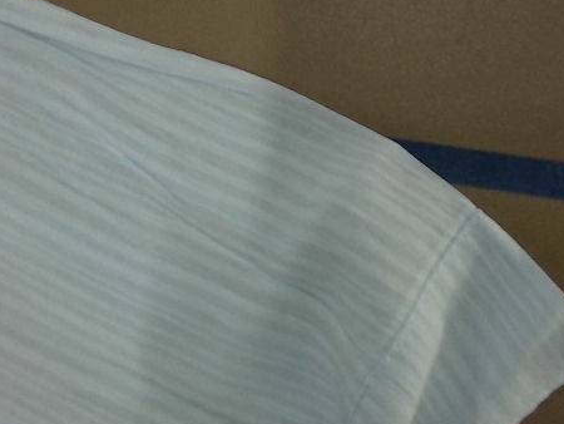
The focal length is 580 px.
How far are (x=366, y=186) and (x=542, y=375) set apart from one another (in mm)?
69

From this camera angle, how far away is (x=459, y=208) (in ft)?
0.510

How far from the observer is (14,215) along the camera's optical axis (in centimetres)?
17.3

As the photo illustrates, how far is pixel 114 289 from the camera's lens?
0.169m

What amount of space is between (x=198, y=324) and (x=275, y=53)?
0.080 m

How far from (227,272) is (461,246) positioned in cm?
6.5

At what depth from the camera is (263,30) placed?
16.6 centimetres

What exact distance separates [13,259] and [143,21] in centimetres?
7.8

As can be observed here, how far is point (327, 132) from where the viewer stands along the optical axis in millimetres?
161

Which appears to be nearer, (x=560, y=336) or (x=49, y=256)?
(x=560, y=336)

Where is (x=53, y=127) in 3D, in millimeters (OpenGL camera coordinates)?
(-66, 25, -172)

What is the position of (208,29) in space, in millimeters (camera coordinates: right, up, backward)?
(-21, 53, -168)

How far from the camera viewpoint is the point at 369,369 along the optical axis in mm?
155

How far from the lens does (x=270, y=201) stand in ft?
0.533

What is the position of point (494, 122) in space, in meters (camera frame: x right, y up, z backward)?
(0.059, 0.025, -0.156)

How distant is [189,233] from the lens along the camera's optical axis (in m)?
0.166

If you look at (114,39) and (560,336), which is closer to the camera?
(560,336)

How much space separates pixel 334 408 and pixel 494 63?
0.105 meters

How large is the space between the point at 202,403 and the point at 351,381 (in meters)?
0.043

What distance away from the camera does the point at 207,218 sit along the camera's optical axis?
16.6 cm
